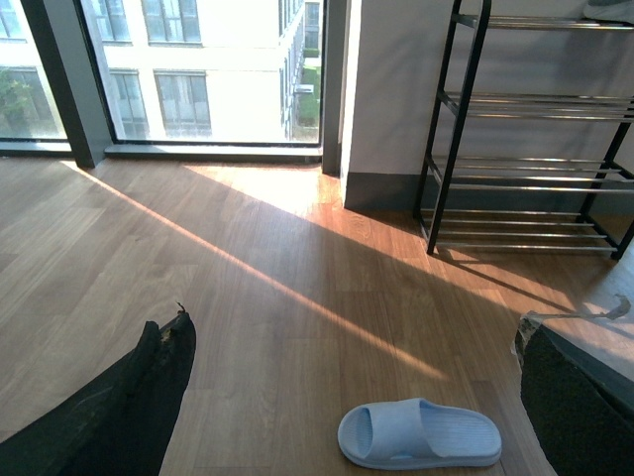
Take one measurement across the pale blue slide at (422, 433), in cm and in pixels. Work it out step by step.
Actual span ≈ 23.7 cm
Edge pixels: (338, 438), (497, 429)
Span in pixels = √((497 - 338)² + (438 - 429)²) = 159 px
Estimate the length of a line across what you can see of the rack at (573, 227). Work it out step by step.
Actual span ≈ 51.5 cm
Edge pixels: (430, 126), (627, 131)
Span in pixels = √((627 - 430)² + (131 - 126)²) = 197 px
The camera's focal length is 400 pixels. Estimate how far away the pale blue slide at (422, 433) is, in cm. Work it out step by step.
Distance = focal length × actual span / span in pixels = 400 × 23.7 / 159 = 59.6 cm
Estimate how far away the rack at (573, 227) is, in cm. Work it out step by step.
Distance = focal length × actual span / span in pixels = 400 × 51.5 / 197 = 104.6 cm
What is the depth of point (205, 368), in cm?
69.2
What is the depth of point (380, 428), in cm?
57.0
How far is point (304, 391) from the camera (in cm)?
65.7
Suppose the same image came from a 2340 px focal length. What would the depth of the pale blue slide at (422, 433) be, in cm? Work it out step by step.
Distance = focal length × actual span / span in pixels = 2340 × 23.7 / 159 = 348.8 cm
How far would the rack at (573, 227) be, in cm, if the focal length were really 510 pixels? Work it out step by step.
Distance = focal length × actual span / span in pixels = 510 × 51.5 / 197 = 133.3 cm
